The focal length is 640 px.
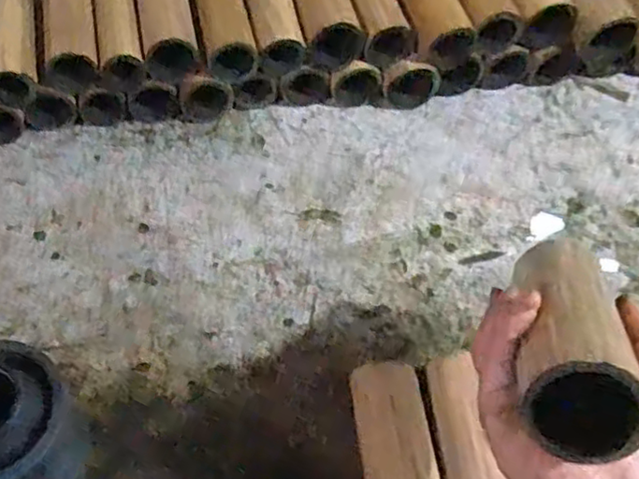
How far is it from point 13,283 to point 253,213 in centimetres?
23.9

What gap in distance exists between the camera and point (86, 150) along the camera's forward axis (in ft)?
2.139

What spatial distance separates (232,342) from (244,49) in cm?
30.0

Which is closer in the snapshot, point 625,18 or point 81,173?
point 81,173

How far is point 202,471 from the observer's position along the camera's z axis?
47.6cm

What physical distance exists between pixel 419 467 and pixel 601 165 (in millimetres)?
414

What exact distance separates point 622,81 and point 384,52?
0.954 ft

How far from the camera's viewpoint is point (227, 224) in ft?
2.041

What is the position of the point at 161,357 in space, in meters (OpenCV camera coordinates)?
(-0.136, 0.100, 0.525)

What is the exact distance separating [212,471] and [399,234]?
289 millimetres

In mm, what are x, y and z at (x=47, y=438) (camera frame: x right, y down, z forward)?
(-169, 123, 369)

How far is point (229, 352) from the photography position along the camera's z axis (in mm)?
540

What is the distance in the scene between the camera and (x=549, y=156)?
724 millimetres

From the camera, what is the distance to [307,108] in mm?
728

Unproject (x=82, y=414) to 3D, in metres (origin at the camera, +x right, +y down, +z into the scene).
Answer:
(-0.183, 0.135, 0.462)

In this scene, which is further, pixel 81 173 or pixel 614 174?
pixel 614 174

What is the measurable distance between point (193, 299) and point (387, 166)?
255 mm

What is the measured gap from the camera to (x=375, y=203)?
662mm

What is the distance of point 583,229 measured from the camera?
0.676 meters

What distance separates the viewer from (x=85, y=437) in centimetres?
45.2
